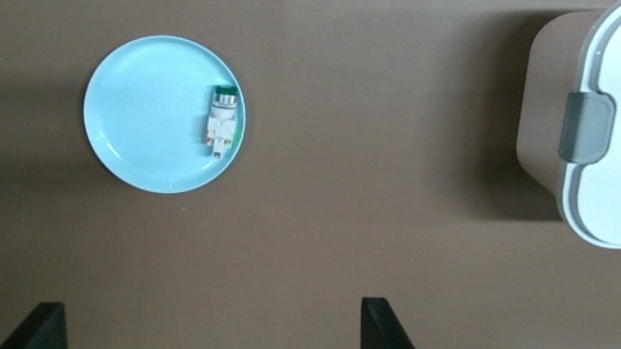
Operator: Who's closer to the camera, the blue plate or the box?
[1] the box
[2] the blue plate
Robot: [1]
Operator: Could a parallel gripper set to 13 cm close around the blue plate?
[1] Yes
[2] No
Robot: [2]
